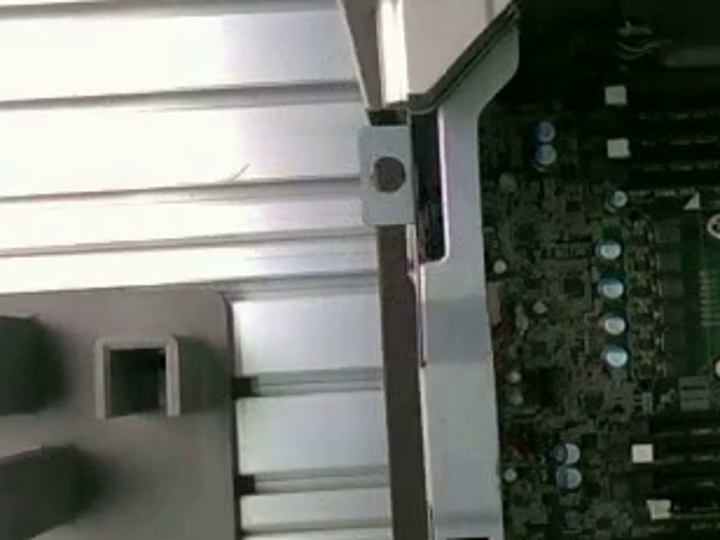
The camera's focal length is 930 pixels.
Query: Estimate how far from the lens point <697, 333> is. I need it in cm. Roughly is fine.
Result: 35
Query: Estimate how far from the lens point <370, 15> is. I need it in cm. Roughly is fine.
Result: 23
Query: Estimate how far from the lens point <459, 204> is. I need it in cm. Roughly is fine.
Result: 23
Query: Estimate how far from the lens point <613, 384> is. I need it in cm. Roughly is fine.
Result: 35
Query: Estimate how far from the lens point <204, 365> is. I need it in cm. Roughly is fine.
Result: 38
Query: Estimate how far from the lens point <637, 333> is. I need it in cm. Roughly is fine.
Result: 35
